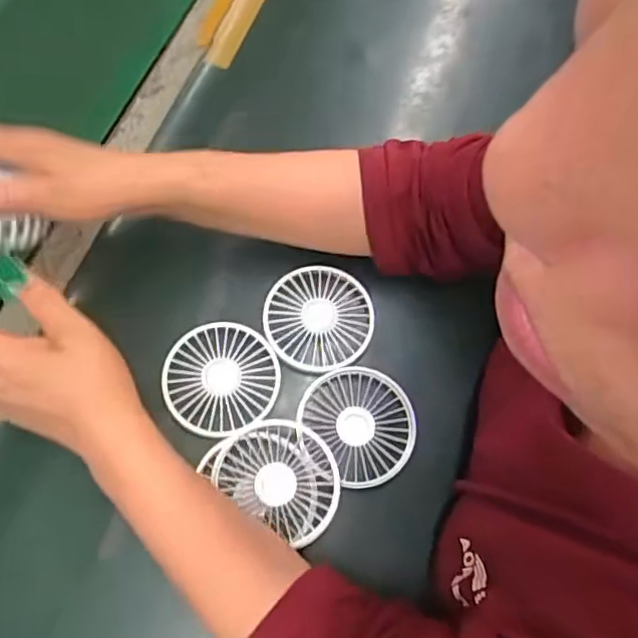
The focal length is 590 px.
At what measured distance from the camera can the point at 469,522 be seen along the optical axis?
13.27 inches

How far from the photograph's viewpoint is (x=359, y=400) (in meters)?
0.458

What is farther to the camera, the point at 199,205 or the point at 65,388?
the point at 199,205

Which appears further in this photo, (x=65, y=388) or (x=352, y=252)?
(x=352, y=252)

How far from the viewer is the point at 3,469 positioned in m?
0.401

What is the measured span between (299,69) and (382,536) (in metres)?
0.433

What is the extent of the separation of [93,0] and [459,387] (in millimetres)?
519

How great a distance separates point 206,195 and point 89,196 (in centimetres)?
7.5

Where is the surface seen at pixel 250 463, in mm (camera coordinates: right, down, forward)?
(-49, 104, 421)

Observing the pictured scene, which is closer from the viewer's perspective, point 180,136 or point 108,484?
point 108,484

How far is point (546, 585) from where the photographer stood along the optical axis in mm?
234

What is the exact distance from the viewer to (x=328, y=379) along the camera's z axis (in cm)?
45.7

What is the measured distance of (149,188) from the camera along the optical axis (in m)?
0.385

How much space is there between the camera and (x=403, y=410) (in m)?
0.455

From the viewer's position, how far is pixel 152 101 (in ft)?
1.730

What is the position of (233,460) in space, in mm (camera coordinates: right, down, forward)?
(-61, 101, 419)

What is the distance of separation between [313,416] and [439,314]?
0.137 meters

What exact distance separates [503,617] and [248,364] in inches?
10.02

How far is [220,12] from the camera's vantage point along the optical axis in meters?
0.557

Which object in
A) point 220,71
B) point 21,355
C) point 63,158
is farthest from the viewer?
point 220,71

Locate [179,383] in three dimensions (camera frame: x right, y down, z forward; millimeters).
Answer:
(-105, 49, 442)

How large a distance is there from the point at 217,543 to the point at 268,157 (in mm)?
259

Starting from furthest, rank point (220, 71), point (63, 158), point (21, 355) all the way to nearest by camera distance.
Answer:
point (220, 71)
point (63, 158)
point (21, 355)
